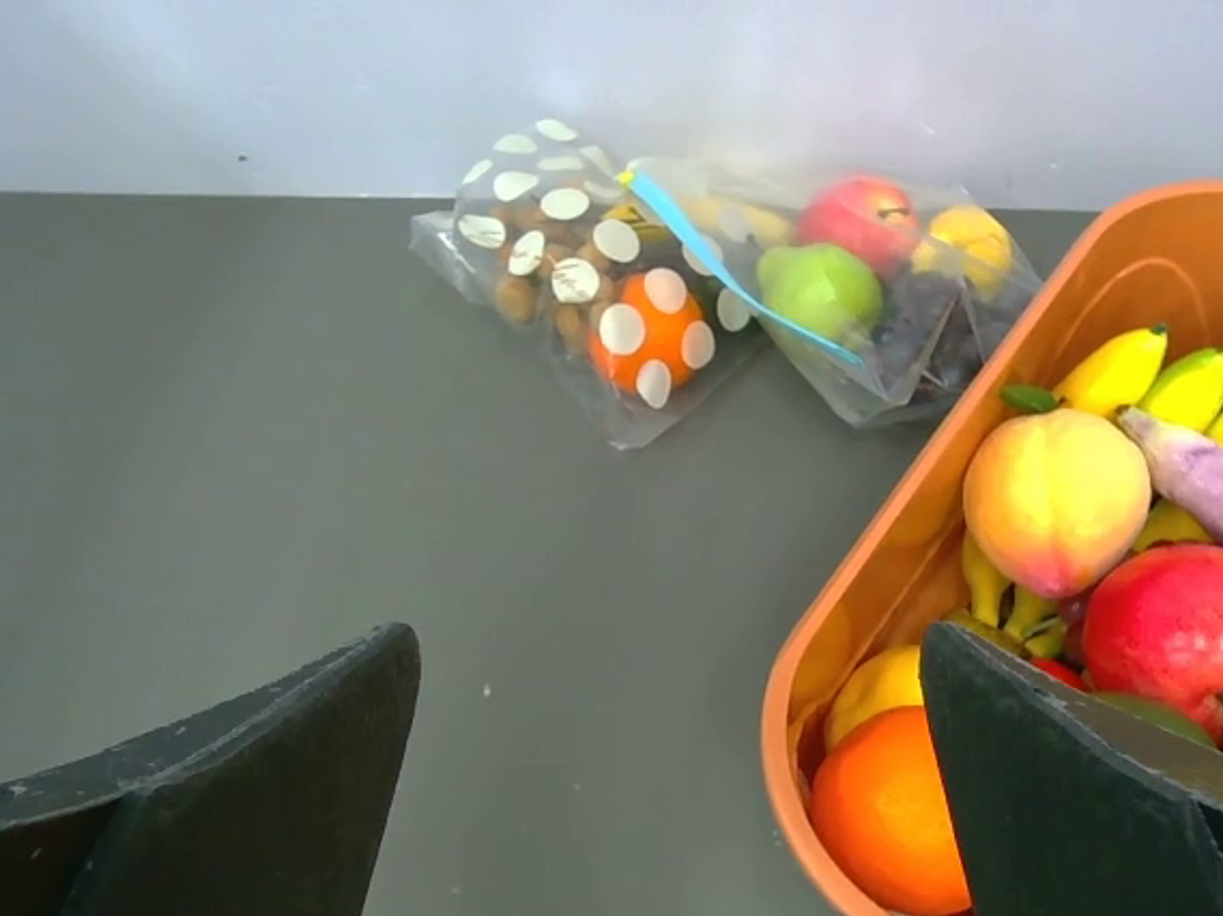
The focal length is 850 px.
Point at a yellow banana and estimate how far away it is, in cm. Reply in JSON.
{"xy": [1120, 370], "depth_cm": 38.3}
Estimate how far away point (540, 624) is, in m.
0.50
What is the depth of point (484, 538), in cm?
53.2
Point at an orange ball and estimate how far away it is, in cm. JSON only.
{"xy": [882, 816], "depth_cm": 29.6}
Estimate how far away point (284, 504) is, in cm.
55.8
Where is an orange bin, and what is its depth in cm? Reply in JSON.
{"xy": [1187, 256], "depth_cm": 42.4}
